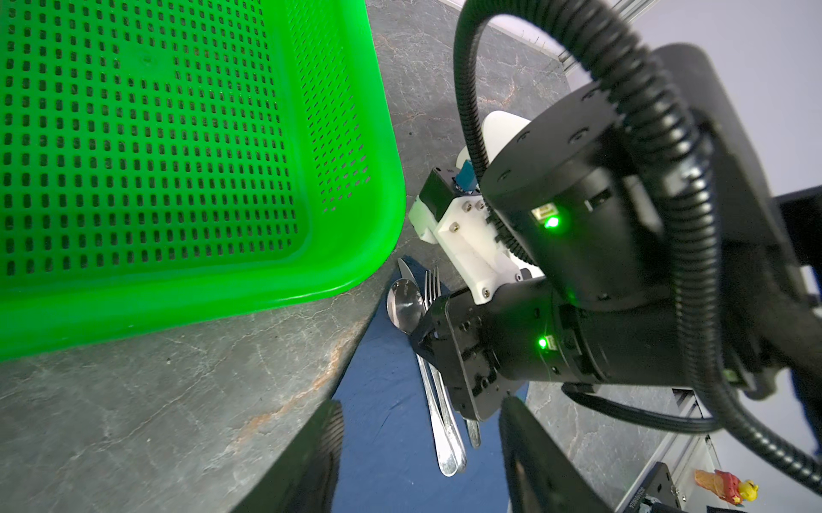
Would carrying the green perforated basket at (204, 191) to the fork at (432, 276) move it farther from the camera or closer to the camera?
farther
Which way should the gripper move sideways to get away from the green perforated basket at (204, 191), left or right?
right
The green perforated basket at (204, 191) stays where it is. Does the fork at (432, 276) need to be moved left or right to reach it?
left
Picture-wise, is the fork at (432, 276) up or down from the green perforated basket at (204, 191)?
down
